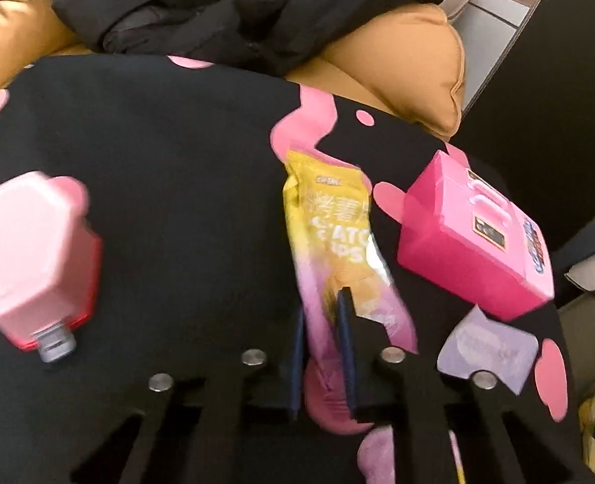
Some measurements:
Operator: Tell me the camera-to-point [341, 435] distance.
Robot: 10.9 cm
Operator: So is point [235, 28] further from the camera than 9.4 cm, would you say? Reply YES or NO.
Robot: YES
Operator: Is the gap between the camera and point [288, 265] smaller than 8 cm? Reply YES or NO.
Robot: NO
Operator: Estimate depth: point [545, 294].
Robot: 14.2 cm
